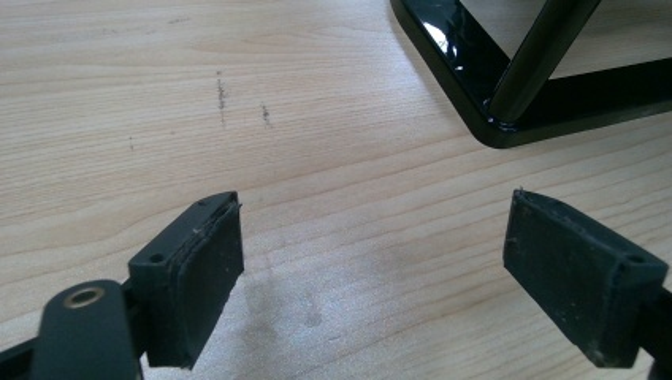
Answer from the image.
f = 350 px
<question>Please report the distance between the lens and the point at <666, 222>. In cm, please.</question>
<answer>15.1</answer>
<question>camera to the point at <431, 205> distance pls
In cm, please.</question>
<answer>15.0</answer>
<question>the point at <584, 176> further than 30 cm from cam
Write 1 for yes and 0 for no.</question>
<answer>0</answer>
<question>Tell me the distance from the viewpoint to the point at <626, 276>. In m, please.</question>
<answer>0.063</answer>
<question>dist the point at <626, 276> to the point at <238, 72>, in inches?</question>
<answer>7.3</answer>
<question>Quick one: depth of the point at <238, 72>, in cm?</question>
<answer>19.0</answer>
